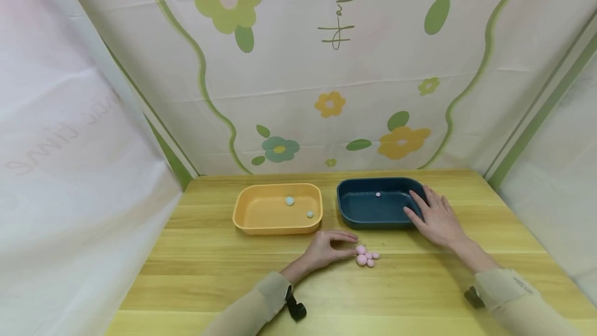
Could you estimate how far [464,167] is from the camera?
725 mm

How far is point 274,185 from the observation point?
0.682 meters

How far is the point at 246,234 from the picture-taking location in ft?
1.989

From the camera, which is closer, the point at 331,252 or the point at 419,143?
the point at 331,252

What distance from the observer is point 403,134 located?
64.5 cm

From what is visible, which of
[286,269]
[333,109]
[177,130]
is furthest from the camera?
[177,130]

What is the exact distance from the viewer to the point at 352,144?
67.9cm

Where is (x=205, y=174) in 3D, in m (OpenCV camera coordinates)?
(-0.358, 0.026, 0.826)

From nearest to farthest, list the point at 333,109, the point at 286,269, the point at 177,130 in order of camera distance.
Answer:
the point at 286,269 < the point at 333,109 < the point at 177,130

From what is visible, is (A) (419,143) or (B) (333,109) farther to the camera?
(A) (419,143)

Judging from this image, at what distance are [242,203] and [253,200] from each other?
44 mm

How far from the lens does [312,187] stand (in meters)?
0.691

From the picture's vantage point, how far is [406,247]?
552 millimetres

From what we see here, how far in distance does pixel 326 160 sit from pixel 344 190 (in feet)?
0.416

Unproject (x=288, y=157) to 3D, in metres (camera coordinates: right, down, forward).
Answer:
(-0.034, -0.041, 0.728)

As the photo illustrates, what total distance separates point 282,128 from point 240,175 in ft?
0.982

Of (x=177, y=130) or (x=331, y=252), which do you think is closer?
(x=331, y=252)

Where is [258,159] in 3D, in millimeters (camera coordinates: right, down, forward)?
(-140, -32, 740)

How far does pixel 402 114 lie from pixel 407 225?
339 millimetres

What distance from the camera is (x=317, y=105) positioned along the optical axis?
1.885 feet

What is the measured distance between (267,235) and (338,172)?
13.50 inches

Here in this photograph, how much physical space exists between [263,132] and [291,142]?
9.4 cm

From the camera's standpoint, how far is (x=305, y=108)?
0.581 meters
